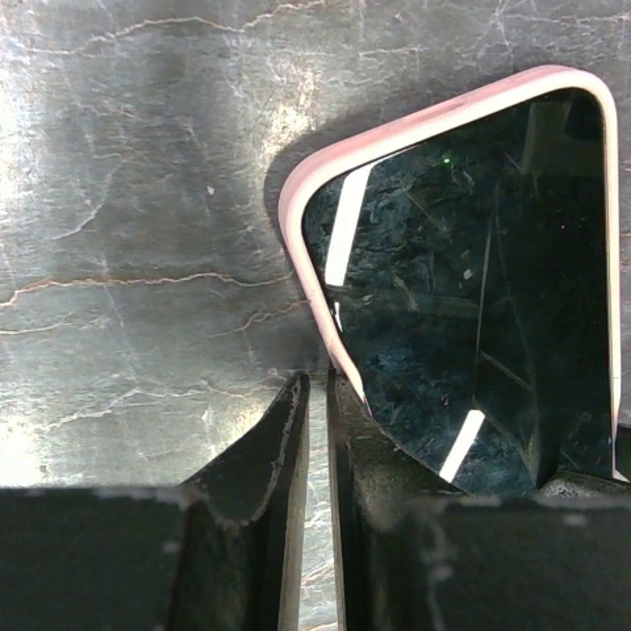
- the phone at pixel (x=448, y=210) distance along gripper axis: 1.9 centimetres
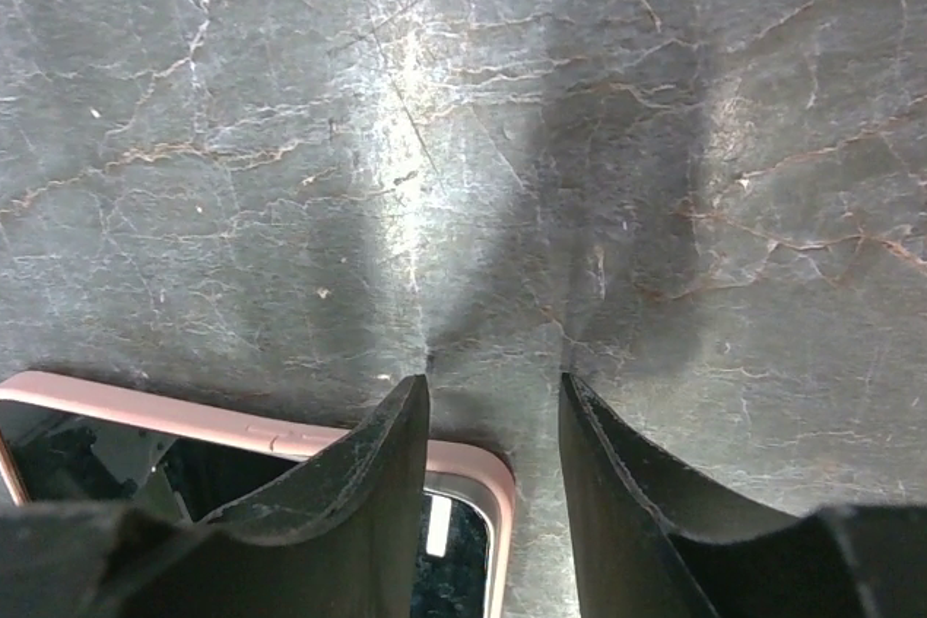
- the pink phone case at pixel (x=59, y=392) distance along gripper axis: 1.3 centimetres
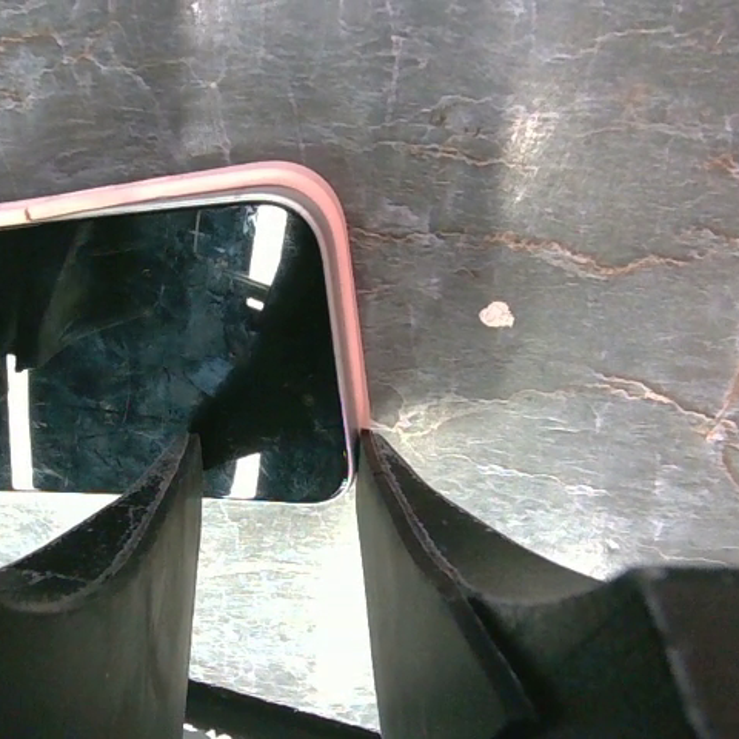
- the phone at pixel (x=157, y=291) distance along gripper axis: 2.3 centimetres
